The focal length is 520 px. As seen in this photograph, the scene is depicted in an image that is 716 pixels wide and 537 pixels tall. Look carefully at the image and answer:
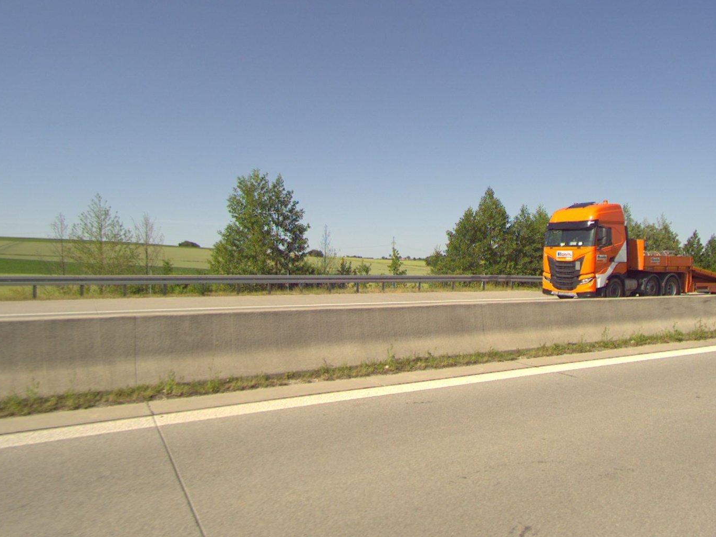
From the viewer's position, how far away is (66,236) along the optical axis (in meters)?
22.3

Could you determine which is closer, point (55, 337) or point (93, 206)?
point (55, 337)

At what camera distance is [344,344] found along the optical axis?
6.92 m

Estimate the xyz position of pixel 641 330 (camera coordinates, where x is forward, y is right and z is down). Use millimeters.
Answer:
(9836, 5484, 1145)

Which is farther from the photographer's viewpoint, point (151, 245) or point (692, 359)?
point (151, 245)

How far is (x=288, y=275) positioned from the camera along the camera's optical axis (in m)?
21.5

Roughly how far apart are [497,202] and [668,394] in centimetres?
2789

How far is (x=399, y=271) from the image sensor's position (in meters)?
29.3

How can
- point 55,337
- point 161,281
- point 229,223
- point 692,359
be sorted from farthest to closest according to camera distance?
point 229,223, point 161,281, point 692,359, point 55,337

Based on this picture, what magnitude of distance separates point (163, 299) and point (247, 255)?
29.8ft

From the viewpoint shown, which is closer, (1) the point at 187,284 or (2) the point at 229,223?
(1) the point at 187,284

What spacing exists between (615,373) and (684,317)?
5.36 meters

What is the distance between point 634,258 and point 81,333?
20.3 m

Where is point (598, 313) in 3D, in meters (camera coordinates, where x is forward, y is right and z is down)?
(9.49, 4.47, 0.81)

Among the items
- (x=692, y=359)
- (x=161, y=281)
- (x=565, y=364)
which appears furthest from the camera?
(x=161, y=281)

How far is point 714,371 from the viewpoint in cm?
675

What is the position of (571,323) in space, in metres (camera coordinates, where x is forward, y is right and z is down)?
(9.09, 3.81, 0.95)

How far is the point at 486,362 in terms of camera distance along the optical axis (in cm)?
732

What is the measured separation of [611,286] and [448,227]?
49.9 feet

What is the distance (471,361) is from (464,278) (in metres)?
23.0

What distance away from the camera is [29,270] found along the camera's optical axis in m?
17.2

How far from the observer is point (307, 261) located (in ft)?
82.9

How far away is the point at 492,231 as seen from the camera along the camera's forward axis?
1258 inches
